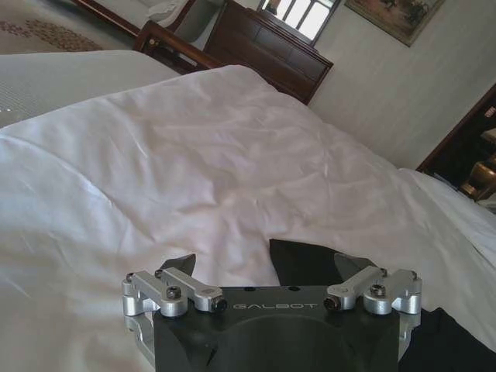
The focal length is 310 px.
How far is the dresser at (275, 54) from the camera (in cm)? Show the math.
Real size: about 115.0 cm
Opposite edges: (215, 25), (322, 78)
Size in pixels = sqrt((322 - 215)^2 + (78 - 25)^2) = 119 px
Distance = focal length * real size / size in pixels = 310 * 115.0 / 119 = 299.6 cm
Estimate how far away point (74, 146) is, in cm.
33.5
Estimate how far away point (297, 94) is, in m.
3.050
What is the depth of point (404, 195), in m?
1.126
